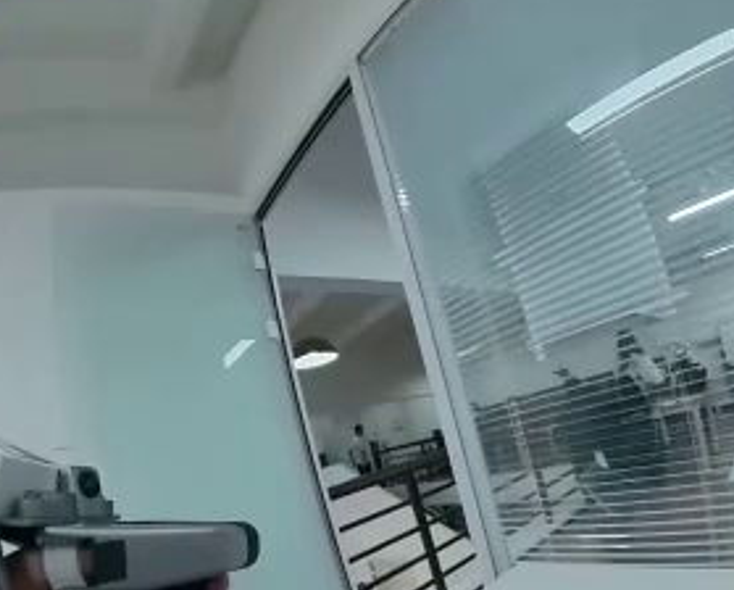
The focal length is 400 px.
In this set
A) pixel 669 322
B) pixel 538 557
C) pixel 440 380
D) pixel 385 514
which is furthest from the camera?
pixel 385 514

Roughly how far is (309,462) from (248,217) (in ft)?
3.891

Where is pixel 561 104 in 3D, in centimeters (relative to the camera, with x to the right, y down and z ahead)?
(37.1, -41.2, 76.9)

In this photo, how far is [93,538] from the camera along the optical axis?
14.7 centimetres

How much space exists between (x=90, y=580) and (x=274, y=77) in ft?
6.170

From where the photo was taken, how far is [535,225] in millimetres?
814

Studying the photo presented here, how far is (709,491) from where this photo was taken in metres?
0.454

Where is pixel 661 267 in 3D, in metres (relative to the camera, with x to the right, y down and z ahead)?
(0.497, -0.080, 0.594)

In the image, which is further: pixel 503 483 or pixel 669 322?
pixel 503 483

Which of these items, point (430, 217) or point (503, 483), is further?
point (430, 217)

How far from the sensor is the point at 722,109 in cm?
51.2

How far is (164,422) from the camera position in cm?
148.5

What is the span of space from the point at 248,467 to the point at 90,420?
25.62 inches

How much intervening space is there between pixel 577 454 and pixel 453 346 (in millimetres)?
398

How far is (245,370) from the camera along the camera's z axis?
169.7cm

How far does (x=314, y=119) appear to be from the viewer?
1.545 metres

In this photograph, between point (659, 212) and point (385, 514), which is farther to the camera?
point (385, 514)

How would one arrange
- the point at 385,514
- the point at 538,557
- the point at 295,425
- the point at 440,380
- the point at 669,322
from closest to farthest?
the point at 669,322 < the point at 538,557 < the point at 440,380 < the point at 295,425 < the point at 385,514

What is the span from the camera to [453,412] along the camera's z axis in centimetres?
91.8

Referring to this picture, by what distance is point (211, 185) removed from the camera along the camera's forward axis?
191.8 cm

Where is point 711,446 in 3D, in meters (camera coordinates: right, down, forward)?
(0.566, 0.211, 0.471)

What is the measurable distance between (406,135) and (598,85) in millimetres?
538

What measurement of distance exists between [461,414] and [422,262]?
0.399m
